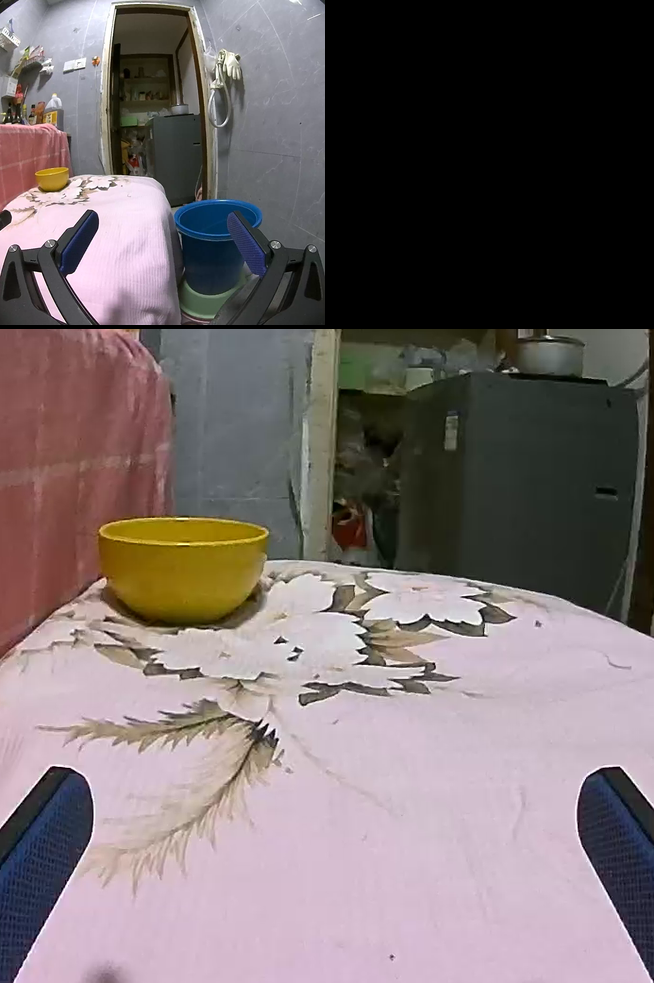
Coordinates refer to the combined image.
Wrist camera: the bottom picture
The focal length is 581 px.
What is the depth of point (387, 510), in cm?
187.2
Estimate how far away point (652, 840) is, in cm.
8.1
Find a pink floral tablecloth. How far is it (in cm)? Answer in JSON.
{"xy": [421, 869], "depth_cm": 17.5}
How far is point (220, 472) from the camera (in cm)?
86.7
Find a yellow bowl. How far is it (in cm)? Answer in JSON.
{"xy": [182, 581], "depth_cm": 40.5}
